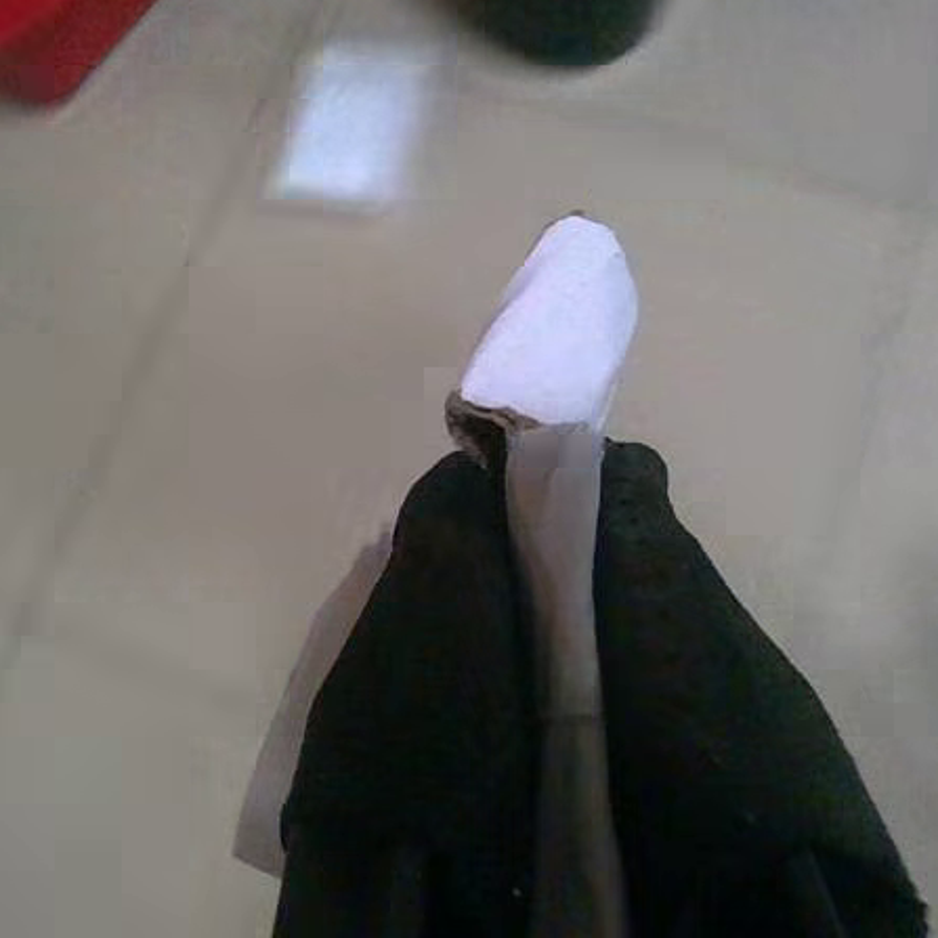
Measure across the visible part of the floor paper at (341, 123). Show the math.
Actual span ~ 11.9 cm
Edges: (292, 110), (418, 143)
Span in the image = sqrt((418 - 292)**2 + (143 - 110)**2) = 130 px
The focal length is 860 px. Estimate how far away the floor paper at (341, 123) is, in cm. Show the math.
Distance = focal length * actual span / span in the image = 860 * 11.9 / 130 = 78.7 cm
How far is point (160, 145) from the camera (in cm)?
77.7
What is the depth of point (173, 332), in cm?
73.4
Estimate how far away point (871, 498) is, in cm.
64.2
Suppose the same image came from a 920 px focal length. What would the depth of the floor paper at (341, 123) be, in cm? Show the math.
Distance = focal length * actual span / span in the image = 920 * 11.9 / 130 = 84.2 cm
